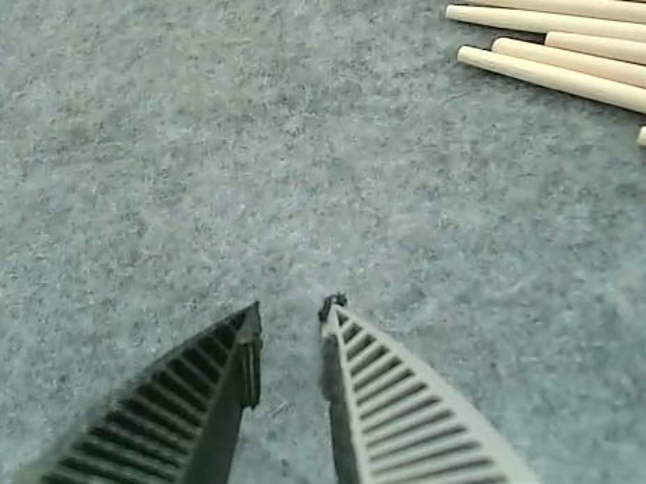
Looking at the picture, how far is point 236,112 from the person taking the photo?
0.20 meters

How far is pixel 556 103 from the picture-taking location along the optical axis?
0.18 meters

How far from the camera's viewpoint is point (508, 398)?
154 millimetres

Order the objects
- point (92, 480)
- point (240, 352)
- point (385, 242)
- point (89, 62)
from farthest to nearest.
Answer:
point (89, 62) → point (385, 242) → point (240, 352) → point (92, 480)

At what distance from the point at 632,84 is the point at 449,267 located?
0.07 meters

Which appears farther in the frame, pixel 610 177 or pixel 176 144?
pixel 176 144

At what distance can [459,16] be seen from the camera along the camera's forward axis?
0.19 metres

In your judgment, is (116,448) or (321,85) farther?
(321,85)

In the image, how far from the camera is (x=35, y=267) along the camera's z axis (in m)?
0.21

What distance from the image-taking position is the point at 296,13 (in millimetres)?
212

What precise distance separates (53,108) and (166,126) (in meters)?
0.05

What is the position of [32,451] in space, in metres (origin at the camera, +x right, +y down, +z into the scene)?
(-0.085, 0.062, 0.183)

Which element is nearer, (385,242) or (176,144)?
(385,242)

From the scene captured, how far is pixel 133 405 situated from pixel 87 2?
203mm

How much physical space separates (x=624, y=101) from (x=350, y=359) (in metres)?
0.11

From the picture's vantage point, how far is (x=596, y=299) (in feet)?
0.51

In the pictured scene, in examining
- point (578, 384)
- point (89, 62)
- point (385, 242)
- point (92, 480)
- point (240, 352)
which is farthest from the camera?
point (89, 62)

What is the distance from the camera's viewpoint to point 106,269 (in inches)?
7.78

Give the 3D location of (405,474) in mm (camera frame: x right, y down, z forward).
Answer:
(11, 32, 90)

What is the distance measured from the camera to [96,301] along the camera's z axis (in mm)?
195

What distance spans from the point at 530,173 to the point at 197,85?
0.370 feet

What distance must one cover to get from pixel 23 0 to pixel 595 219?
23.7 centimetres

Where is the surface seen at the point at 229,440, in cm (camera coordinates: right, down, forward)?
(-1.7, 3.6, 11.5)
